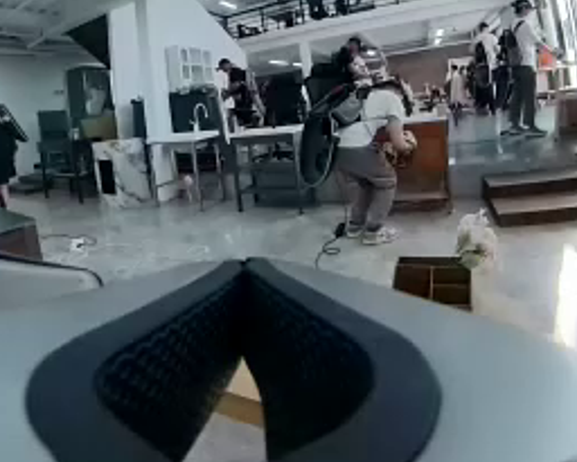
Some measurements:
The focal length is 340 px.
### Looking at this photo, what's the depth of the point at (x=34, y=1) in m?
Around 2.96 m.

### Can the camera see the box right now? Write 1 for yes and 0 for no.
1

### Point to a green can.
This photo doesn't show any green can.

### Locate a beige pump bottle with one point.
There isn't a beige pump bottle in this view.

